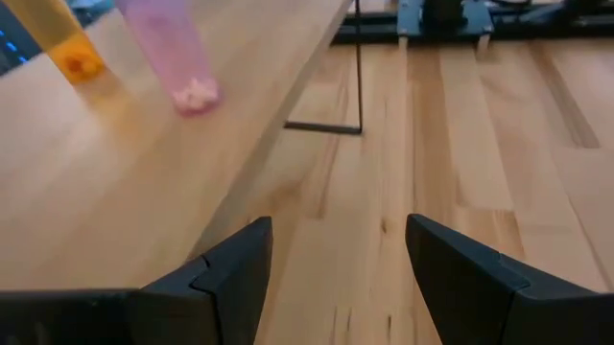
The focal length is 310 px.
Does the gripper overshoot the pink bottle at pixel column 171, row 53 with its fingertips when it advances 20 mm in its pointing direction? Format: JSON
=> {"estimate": false}
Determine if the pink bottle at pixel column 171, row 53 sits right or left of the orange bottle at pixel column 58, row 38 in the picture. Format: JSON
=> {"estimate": "right"}
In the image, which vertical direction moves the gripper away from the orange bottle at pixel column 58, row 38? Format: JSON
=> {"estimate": "down"}
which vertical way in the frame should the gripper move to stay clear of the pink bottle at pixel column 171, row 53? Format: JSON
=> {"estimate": "down"}
